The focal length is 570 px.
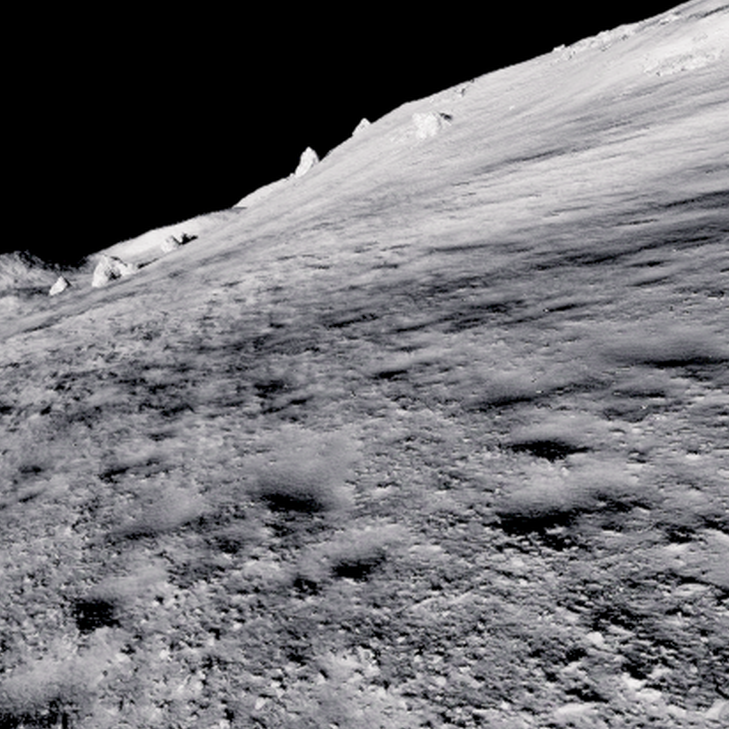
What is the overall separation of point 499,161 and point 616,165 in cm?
1022

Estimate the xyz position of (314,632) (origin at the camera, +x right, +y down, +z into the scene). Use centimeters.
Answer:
(-36, 176, 389)

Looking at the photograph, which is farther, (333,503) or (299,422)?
(299,422)

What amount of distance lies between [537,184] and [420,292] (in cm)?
1138

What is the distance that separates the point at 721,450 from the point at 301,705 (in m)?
3.47

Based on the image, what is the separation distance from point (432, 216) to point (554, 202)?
582cm

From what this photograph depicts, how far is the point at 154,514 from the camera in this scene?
243 inches

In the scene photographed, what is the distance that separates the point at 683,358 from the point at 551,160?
2149cm

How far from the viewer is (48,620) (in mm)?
4828

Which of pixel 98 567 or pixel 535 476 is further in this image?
pixel 98 567

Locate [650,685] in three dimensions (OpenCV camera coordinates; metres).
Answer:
(1.34, 1.51, 3.02)

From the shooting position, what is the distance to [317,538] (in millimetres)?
4895

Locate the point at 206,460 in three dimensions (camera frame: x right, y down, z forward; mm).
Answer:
(-2057, 1214, 7181)

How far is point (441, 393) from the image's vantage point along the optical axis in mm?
7065

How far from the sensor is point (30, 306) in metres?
70.8

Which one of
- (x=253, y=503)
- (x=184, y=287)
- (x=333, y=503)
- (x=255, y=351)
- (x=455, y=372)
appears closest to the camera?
(x=333, y=503)

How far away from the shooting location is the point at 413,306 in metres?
11.7

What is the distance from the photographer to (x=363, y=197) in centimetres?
3821

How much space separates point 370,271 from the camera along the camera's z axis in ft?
56.2

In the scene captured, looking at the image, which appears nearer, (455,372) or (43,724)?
(43,724)

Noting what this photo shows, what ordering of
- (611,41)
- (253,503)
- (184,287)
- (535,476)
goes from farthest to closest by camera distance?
(611,41) > (184,287) > (253,503) > (535,476)

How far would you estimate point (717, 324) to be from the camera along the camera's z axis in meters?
6.69

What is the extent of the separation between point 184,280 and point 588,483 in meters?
30.5
